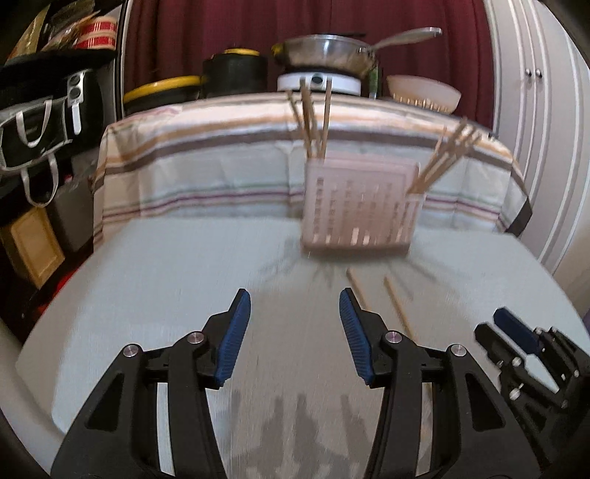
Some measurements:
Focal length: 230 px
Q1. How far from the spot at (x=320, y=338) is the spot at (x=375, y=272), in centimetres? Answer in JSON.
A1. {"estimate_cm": 13.6}

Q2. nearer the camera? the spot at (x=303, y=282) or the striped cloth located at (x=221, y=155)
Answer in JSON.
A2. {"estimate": "spot at (x=303, y=282)"}

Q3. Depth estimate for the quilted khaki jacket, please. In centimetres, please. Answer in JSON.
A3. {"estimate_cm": null}

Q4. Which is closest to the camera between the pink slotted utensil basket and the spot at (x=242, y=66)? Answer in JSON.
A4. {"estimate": "pink slotted utensil basket"}

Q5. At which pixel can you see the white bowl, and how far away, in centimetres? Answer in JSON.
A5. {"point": [423, 92], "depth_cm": 42.2}

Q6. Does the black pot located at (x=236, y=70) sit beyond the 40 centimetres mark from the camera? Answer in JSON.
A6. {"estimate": true}

